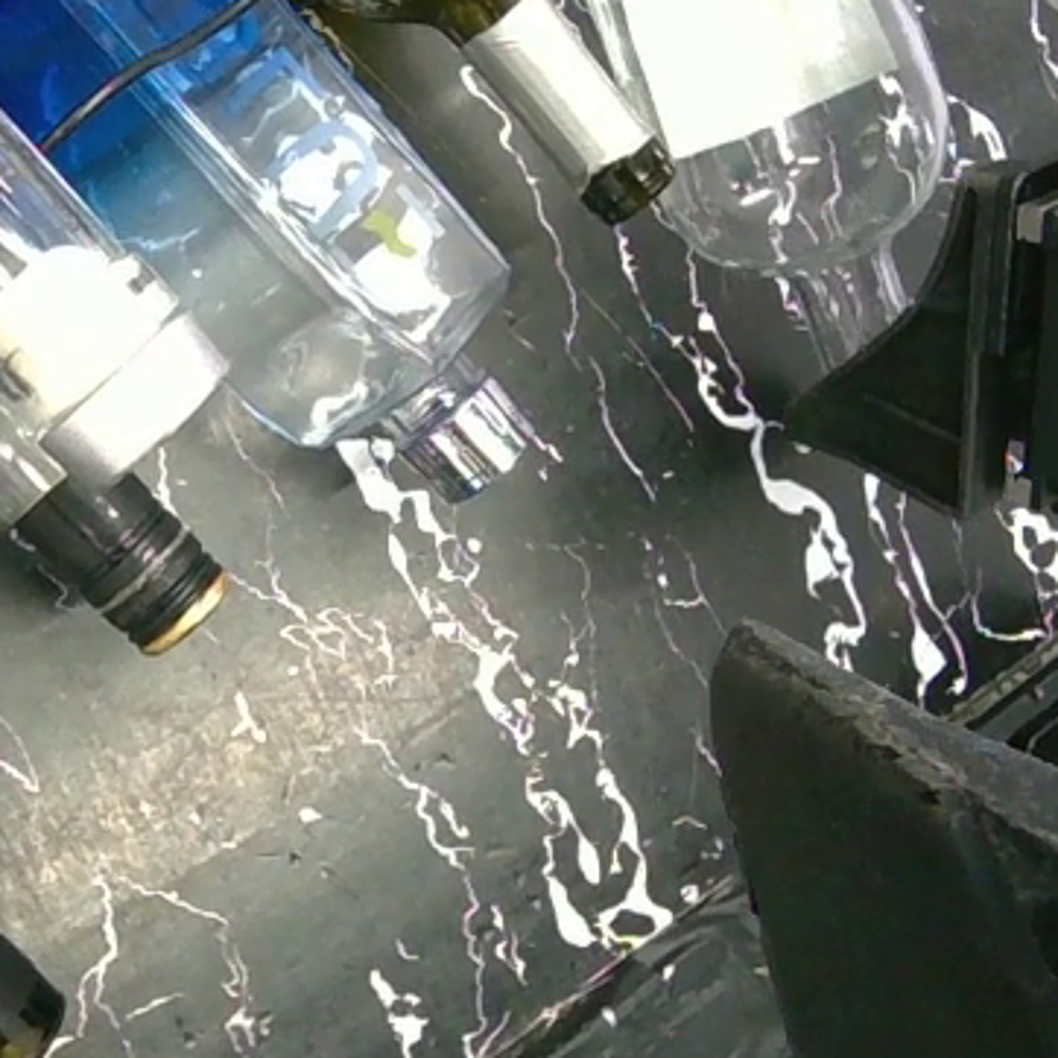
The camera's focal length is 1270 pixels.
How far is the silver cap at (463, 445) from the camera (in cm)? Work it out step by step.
Real size ≈ 3.2 cm
Opposite edges: (425, 484), (510, 399)
Size in pixels = sqrt((510 - 425)^2 + (484 - 399)^2) = 120 px
Depth = focal length * real size / size in pixels = 1270 * 3.2 / 120 = 33.9 cm
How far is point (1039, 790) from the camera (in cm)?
9.1
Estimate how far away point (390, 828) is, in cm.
38.6
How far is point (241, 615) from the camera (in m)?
0.374
